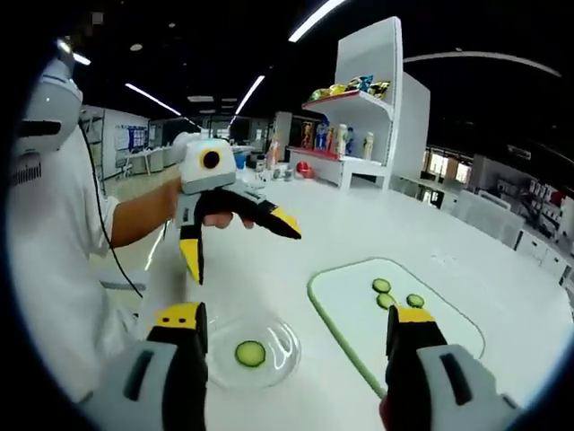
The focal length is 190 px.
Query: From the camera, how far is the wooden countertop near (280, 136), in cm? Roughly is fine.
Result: I don't see the wooden countertop anywhere in the frame.
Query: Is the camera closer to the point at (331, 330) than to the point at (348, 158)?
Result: Yes.
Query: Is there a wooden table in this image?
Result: No.
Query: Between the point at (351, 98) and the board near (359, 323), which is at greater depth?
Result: The point at (351, 98).
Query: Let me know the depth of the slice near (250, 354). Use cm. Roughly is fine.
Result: The depth is 15 cm.
